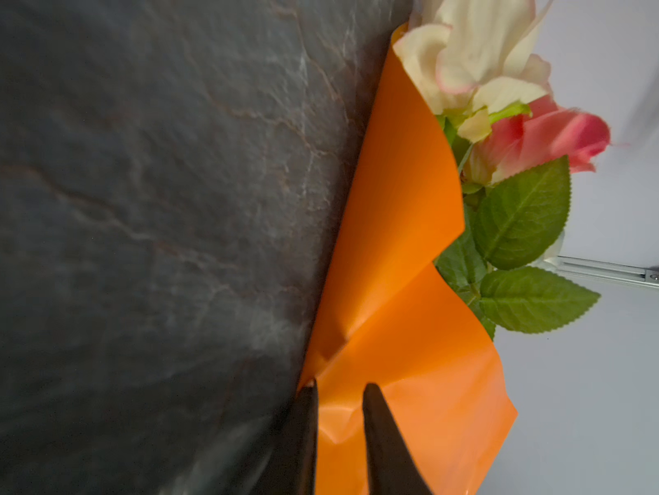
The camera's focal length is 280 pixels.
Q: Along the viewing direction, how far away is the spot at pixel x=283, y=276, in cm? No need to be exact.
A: Approximately 8cm.
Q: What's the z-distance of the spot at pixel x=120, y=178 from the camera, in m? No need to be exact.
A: Approximately 0.04m.
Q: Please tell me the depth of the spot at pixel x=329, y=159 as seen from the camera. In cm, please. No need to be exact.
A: Approximately 9cm.
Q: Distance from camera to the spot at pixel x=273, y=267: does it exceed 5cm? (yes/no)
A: Yes.
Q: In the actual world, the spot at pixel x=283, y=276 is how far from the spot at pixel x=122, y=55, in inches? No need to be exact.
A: Approximately 2in.
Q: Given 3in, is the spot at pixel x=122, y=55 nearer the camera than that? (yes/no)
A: Yes.
